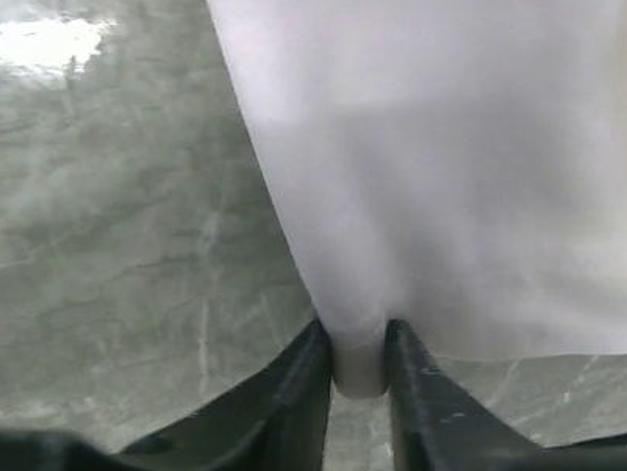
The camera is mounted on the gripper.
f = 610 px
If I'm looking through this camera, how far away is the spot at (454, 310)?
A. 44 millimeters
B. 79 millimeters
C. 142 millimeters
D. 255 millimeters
C. 142 millimeters
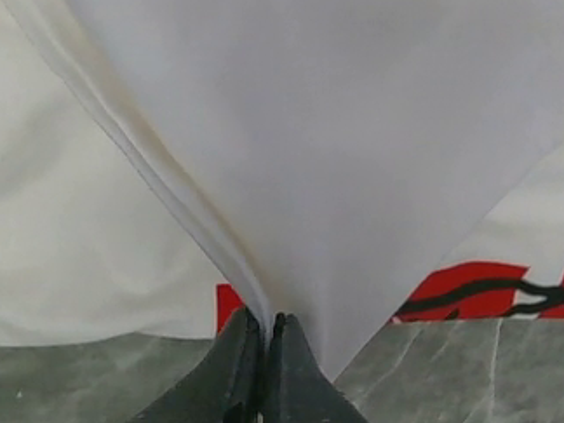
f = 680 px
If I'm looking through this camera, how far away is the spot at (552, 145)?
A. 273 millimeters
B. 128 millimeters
A. 273 millimeters
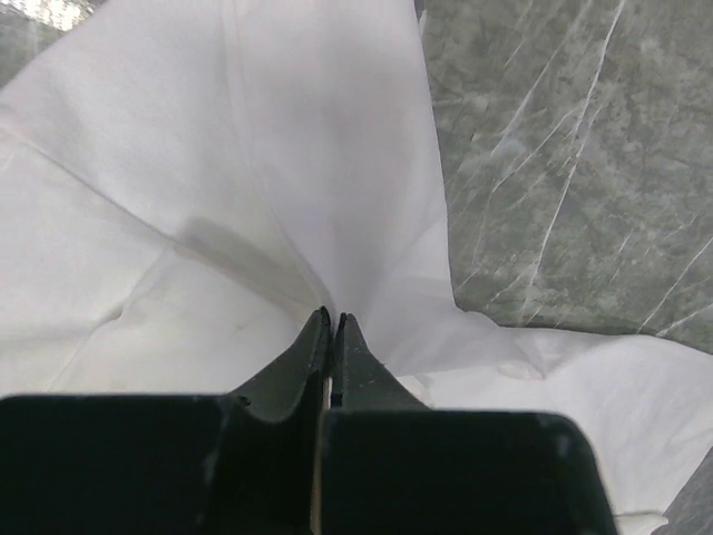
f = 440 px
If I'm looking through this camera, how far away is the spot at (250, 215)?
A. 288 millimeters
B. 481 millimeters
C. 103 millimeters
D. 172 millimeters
D. 172 millimeters
